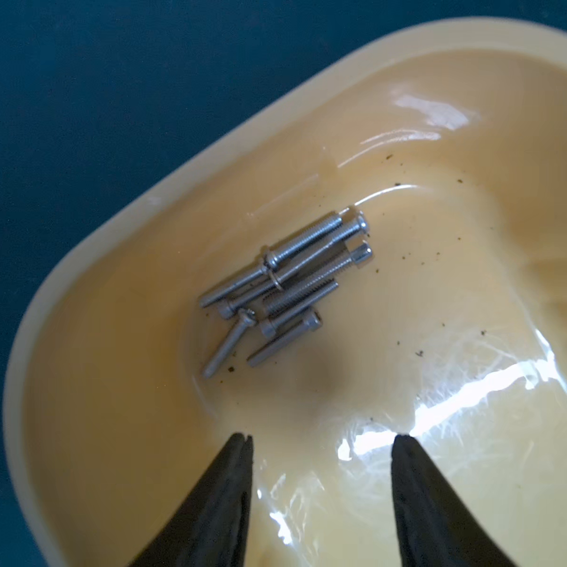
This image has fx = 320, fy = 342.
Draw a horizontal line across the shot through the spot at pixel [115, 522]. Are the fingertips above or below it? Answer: above
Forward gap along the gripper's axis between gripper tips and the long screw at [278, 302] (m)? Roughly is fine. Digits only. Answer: 0.05
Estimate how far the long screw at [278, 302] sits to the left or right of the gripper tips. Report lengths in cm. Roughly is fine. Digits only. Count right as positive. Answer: -2
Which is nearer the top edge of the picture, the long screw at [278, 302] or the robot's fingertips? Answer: the long screw at [278, 302]
